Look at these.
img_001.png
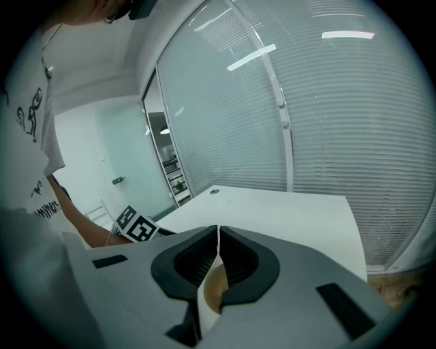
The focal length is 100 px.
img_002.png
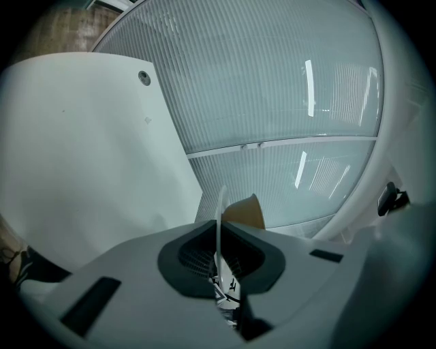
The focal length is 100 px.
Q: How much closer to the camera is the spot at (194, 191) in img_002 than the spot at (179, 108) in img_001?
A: 24.5 cm
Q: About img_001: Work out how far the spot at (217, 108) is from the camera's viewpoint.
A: 62.1 cm
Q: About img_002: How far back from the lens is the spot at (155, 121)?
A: 33.5 cm
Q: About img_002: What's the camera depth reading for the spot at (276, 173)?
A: 66.6 cm
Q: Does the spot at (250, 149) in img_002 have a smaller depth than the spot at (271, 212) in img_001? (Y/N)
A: N
